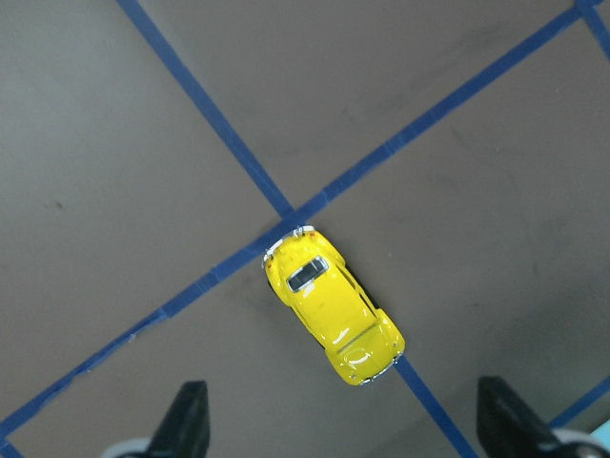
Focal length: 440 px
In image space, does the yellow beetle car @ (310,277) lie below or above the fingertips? above
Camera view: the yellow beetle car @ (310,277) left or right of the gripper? left
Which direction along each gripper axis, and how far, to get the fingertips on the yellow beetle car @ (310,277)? 1.1 cm left, 2.1 cm up, 10.3 cm forward
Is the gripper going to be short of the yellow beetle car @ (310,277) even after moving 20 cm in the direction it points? no
